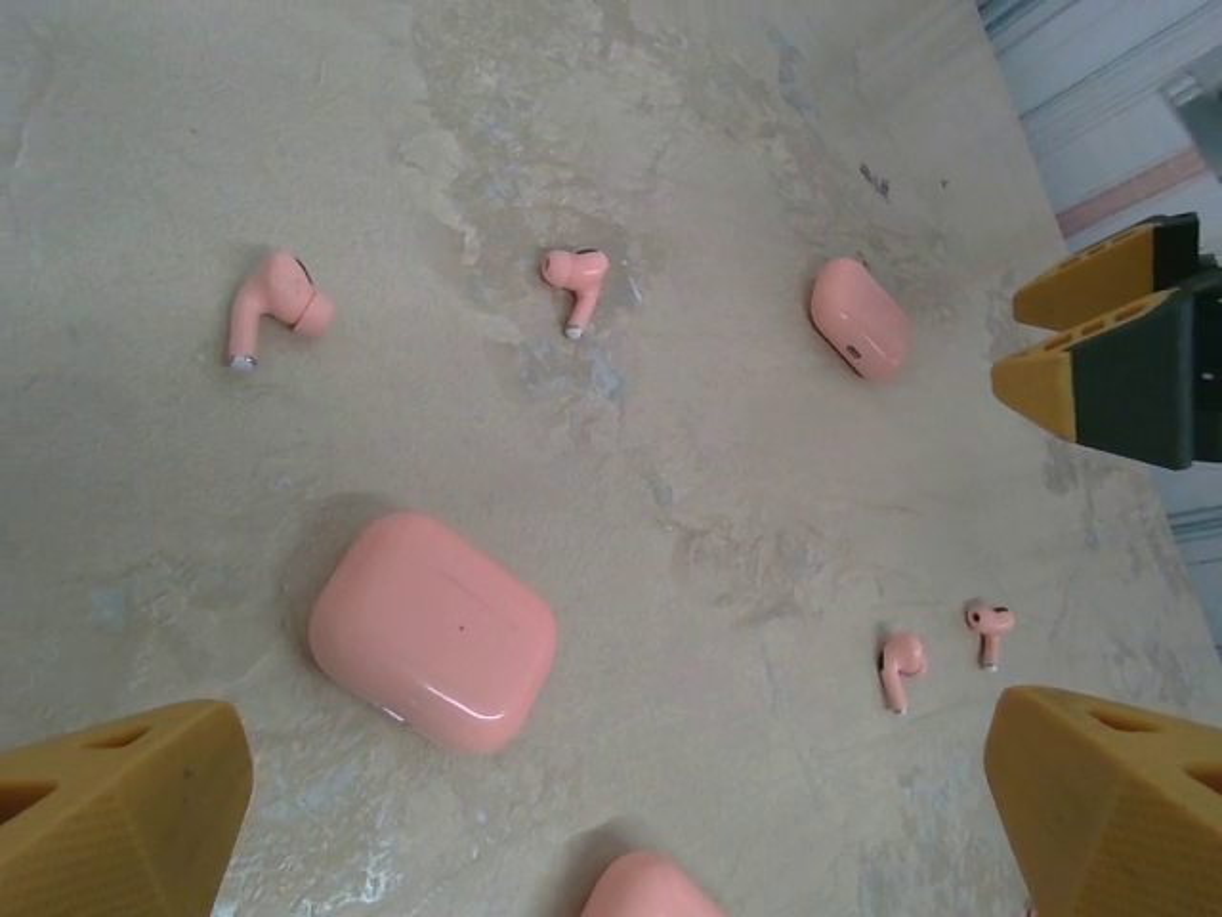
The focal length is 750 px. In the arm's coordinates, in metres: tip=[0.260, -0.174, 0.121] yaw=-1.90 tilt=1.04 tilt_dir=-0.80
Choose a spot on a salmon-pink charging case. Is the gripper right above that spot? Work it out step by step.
Salmon-pink charging case: at (422, 625)
Going straight down, the gripper lands at: (323, 749)
Gap right in the image ≈ 0.012 m
Gap up in the image ≈ 0.027 m
Image right, in the arm's axes = (cos(yaw), sin(yaw)) = (cos(-1.90), sin(-1.90)) = (-0.323, -0.946)
Image up, in the arm's axes = (-sin(yaw), cos(yaw)) = (0.946, -0.323)
Move = gap right * image right + gap up * image up = 0.012 * (-0.323, -0.946) + 0.027 * (0.946, -0.323) = (0.022, -0.020) m
Goal = tip + move = (0.260, -0.174) + (0.022, -0.020) = (0.282, -0.194) m
Length of the move = sqrt(0.022^2 + (-0.020)^2) = 0.030 m
Lined up (within 0.02 m)? 0.030 >= 0.02, so no
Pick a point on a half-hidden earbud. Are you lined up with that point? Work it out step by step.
Half-hidden earbud: at (575, 272)
Going straight down, the gripper lands at: (323, 749)
Gap right in the image ≈ 0.055 m
Gap up in the image ≈ 0.152 m
Image right, in the arm's axes = (cos(yaw), sin(yaw)) = (cos(-1.90), sin(-1.90)) = (-0.323, -0.946)
Image up, in the arm's axes = (-sin(yaw), cos(yaw)) = (0.946, -0.323)
Move = gap right * image right + gap up * image up = 0.055 * (-0.323, -0.946) + 0.152 * (0.946, -0.323) = (0.126, -0.101) m
Goal = tip + move = (0.260, -0.174) + (0.126, -0.101) = (0.386, -0.275) m
Length of the move = sqrt(0.126^2 + (-0.101)^2) = 0.161 m
Lined up (within 0.02 m)? 0.161 >= 0.02, so no
